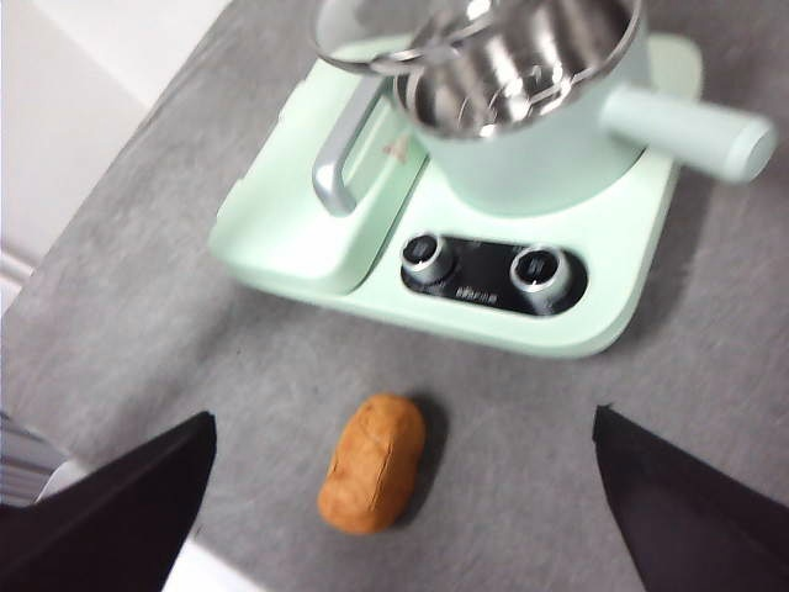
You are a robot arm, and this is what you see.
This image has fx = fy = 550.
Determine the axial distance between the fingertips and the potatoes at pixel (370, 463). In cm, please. 18.3cm
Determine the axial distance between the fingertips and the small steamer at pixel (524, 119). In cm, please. 21.0cm
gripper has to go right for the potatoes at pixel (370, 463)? No
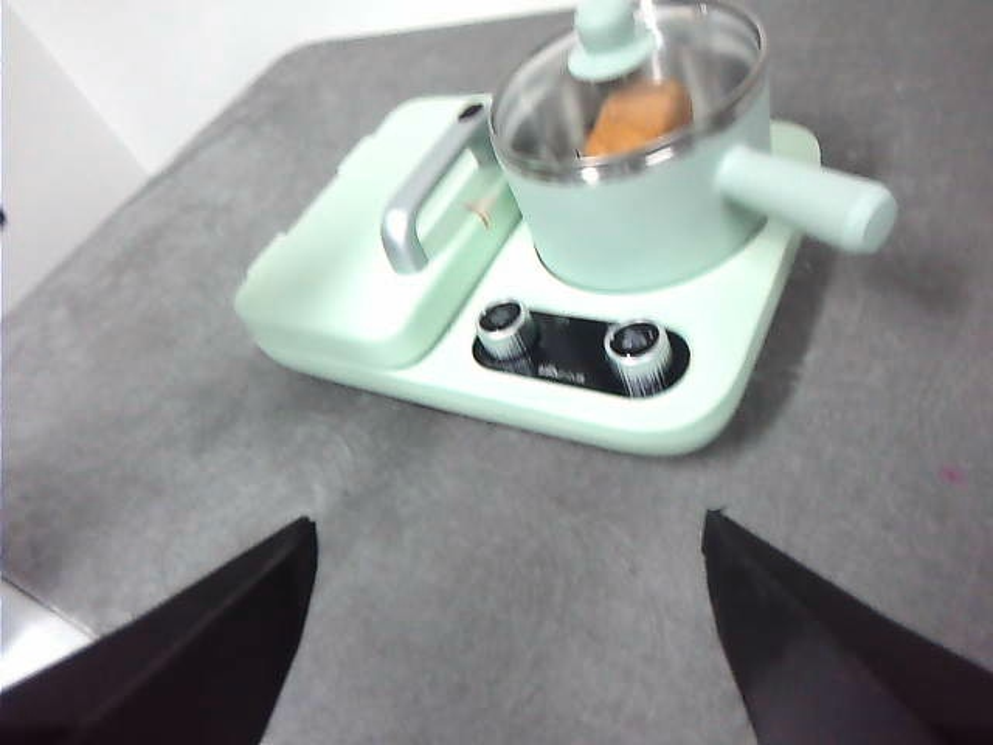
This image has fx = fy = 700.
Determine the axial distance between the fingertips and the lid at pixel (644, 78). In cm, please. 31.7cm
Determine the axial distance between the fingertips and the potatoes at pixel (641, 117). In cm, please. 29.5cm
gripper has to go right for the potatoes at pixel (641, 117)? Yes
